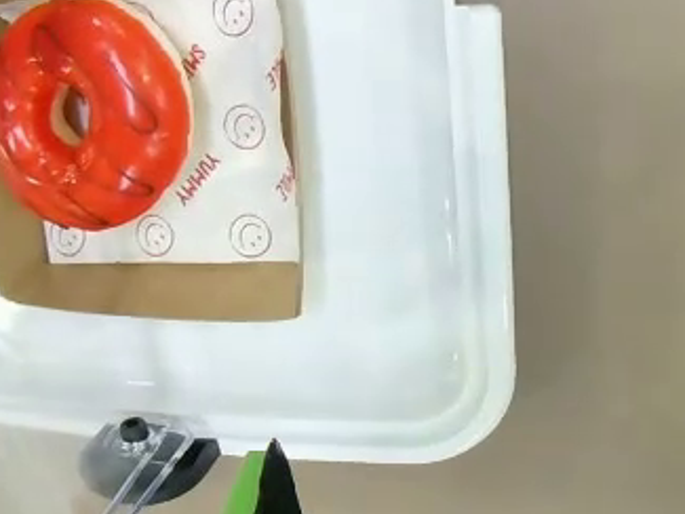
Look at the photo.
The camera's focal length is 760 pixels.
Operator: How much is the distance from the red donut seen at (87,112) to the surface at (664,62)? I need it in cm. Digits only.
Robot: 21.8
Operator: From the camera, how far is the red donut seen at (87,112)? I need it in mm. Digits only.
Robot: 280
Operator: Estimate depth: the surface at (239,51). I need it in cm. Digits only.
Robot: 28.0
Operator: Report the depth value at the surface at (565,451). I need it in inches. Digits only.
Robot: 12.8
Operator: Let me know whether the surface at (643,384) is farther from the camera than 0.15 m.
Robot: yep
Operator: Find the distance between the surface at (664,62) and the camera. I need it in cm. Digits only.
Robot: 25.6
